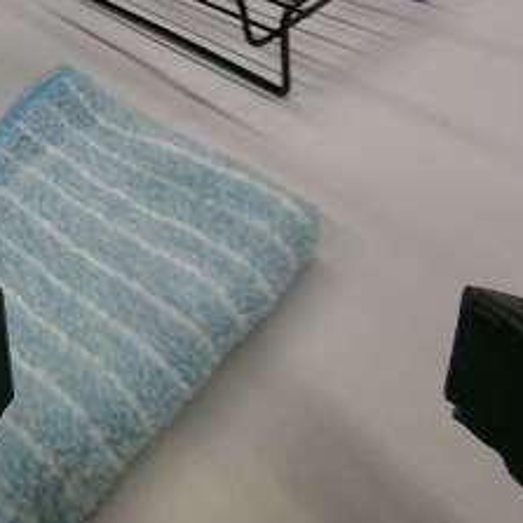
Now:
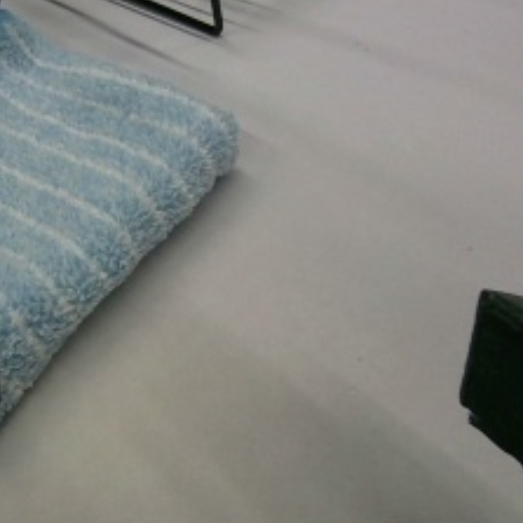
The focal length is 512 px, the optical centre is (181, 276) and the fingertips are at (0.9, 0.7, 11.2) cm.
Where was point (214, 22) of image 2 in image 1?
[282, 82]
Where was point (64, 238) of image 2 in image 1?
[143, 342]
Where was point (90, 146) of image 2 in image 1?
[163, 231]
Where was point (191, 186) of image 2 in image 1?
[273, 286]
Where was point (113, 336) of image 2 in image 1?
[189, 443]
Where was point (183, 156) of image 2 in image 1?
[266, 254]
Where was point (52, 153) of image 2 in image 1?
[123, 235]
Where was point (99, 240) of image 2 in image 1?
[181, 348]
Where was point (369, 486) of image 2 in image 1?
out of view
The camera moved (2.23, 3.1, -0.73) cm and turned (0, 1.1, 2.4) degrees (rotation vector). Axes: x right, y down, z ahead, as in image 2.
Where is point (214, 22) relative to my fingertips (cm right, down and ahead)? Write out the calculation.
Match in image 1: (282, 82)
Lens distortion: small
Without the rotation = (282, 82) rotated by (0, -1.1, -2.4) degrees = (264, 79)
Parallax in y = 79 - 22 = 57 px
Pixels from centre = 79 - 276 = -197 px
Depth = (focal length · move down - pixels from centre · move ahead) / parallax = (512 · 3.1 - (-197) · (-0.73)) / 57 = (1587.2 - 143.81) / 57 = 1443.39 / 57 = 25.3 cm
Right of the camera = (x - centre x) · depth / focal length = (214 - 181) · 25.3 / 512 = 1.6 cm
Down from the camera = (y - centre y) · depth / focal length = (22 - 276) · 25.3 / 512 = -12.6 cm
Offset = (right, down, depth) - fingertips = (1.6, -12.6, 25.3) - (0.9, 0.7, 11.2) = (0.7, -13.3, 14.1) cm
If I closed now, would that point be between the fingertips? no
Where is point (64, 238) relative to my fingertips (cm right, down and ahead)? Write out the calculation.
Match in image 1: (143, 342)
Lens distortion: small
Without the rotation = (143, 342) rotated by (0, -1.1, -2.4) degrees = (136, 344)
Parallax in y = 344 - 238 = 106 px
Pixels from centre = 344 - 276 = 68 px
Depth = (focal length · move down - pixels from centre · move ahead) / parallax = (512 · 3.1 - 68 · (-0.73)) / 106 = (1587.2 - (-49.64)) / 106 = 1636.84 / 106 = 15.4 cm
Right of the camera = (x - centre x) · depth / focal length = (64 - 181) · 15.4 / 512 = -3.5 cm
Down from the camera = (y - centre y) · depth / focal length = (238 - 276) · 15.4 / 512 = -1.1 cm
Offset = (right, down, depth) - fingertips = (-3.5, -1.1, 15.4) - (0.9, 0.7, 11.2) = (-4.4, -1.8, 4.2) cm
If I closed now, would that point be between the fingertips? no
